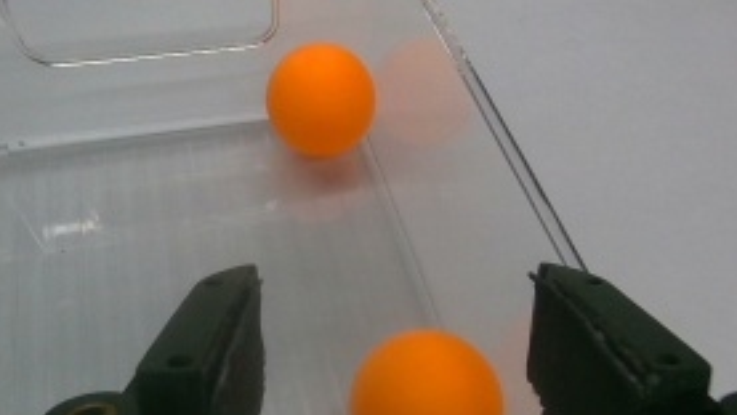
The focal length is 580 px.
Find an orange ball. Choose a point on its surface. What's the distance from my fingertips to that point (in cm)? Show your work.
Where the fingertips would meet: at (390, 312), depth ≈ 11.4 cm
Orange ball: at (424, 400), depth ≈ 14.5 cm
Ahead = object depth - fingertip depth = 14.5 - 11.4 = 3.1 cm
Right of the fingertips ≈ 1.1 cm
Down from the fingertips ≈ 2.4 cm
Total distance = √(ahead² + right² + down²) = √(3.1² + 1.1² + 2.4²) = 4.1 cm
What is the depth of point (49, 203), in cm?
21.3
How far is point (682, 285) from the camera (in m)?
0.22
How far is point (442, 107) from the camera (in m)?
0.26
